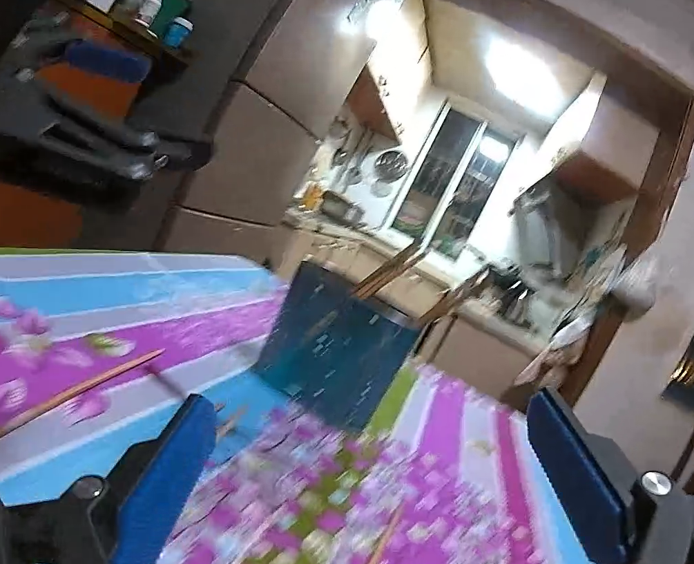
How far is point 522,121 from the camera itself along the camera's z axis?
333.1 cm

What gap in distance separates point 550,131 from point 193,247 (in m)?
3.180

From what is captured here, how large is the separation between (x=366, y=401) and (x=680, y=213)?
5.250 ft

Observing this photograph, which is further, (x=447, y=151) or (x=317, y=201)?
(x=447, y=151)

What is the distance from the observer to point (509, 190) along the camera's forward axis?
356.0 centimetres

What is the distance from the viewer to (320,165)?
317.3cm

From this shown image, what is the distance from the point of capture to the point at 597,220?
212.6 cm

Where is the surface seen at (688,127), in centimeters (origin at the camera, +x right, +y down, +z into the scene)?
(140.9, -65.5, 124.7)

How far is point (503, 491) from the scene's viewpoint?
1.482ft

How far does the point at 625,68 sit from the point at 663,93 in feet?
0.698

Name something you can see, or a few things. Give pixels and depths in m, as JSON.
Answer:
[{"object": "holder", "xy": [341, 347], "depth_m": 0.430}]

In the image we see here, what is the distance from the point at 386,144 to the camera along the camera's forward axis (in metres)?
3.666

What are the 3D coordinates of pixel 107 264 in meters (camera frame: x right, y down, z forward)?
(-0.346, -0.026, 0.541)

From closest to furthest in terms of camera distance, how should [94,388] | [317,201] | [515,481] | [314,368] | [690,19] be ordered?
1. [94,388]
2. [314,368]
3. [515,481]
4. [690,19]
5. [317,201]

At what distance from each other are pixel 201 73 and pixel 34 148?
1063 mm

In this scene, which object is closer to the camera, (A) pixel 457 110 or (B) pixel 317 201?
(B) pixel 317 201

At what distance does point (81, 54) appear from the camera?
17.5 centimetres

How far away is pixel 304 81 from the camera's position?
1.182 metres
